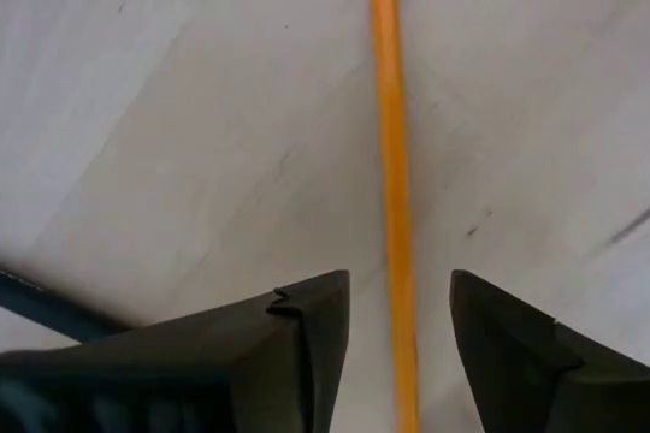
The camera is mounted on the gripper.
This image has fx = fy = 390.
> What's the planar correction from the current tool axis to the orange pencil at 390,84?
0.1 cm right and 5.4 cm up.
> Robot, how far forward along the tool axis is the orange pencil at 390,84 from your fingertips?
2.4 cm.
